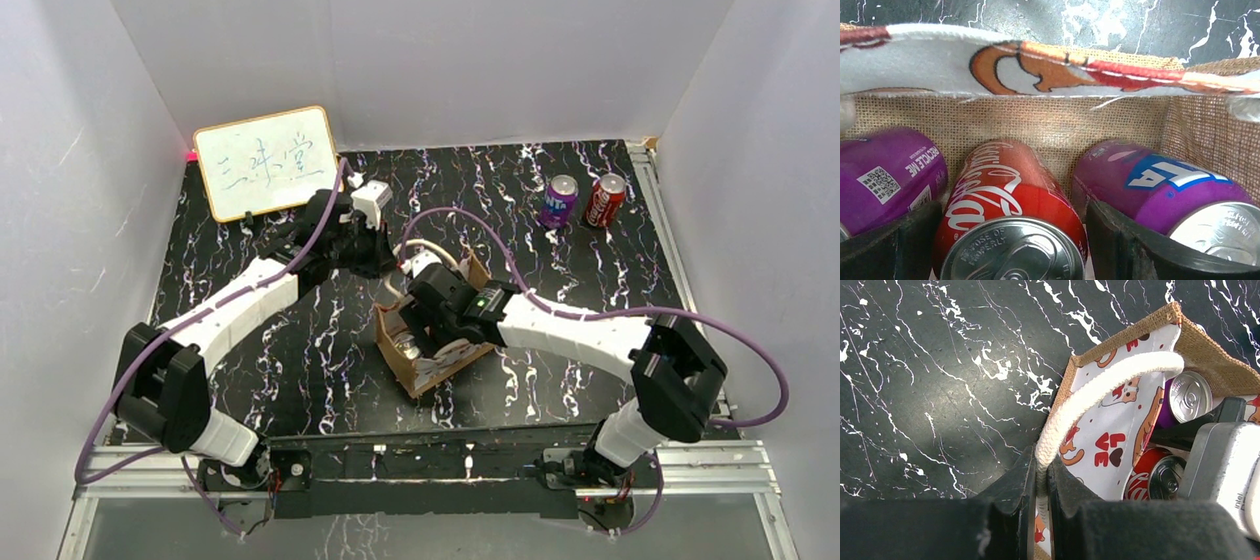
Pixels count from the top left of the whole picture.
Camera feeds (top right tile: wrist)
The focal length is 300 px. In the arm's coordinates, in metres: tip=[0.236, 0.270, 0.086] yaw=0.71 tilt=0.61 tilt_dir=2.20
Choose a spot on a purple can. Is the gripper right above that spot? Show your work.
Purple can: at (857, 187)
Where the gripper would land: (1014, 206)
Offset right in the picture ≈ -0.061 m
Offset up in the picture ≈ 0.019 m
Picture right, in the arm's axes = (cos(yaw), sin(yaw)) = (cos(0.71), sin(0.71)) = (0.758, 0.652)
Picture up, in the arm's axes = (-sin(yaw), cos(yaw)) = (-0.652, 0.758)
Move = offset right × picture right + offset up × picture up = -0.061 × (0.758, 0.652) + 0.019 × (-0.652, 0.758) = (-0.059, -0.025) m
Target = tip + move = (0.236, 0.270) + (-0.059, -0.025) = (0.177, 0.245) m
Distance to move = √((-0.059)² + (-0.025)²) = 0.064 m
Lined up (within 0.02 m)? 0.064 ≥ 0.02, so no
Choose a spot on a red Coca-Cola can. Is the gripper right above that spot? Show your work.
Red Coca-Cola can: at (1009, 217)
Where the gripper would land: (1014, 206)
Offset right in the picture ≈ -0.003 m
Offset up in the picture ≈ 0.013 m, ignoring height (the point only appears below the landing spot because of the viewpoint)
Picture right, in the arm's axes = (cos(yaw), sin(yaw)) = (cos(0.71), sin(0.71)) = (0.758, 0.652)
Picture up, in the arm's axes = (-sin(yaw), cos(yaw)) = (-0.652, 0.758)
Move = offset right × picture right + offset up × picture up = -0.003 × (0.758, 0.652) + 0.013 × (-0.652, 0.758) = (-0.011, 0.008) m
Target = tip + move = (0.236, 0.270) + (-0.011, 0.008) = (0.225, 0.278) m
Distance to move = √((-0.011)² + 0.008²) = 0.014 m
Lined up (within 0.02 m)? 0.014 < 0.02, so yes
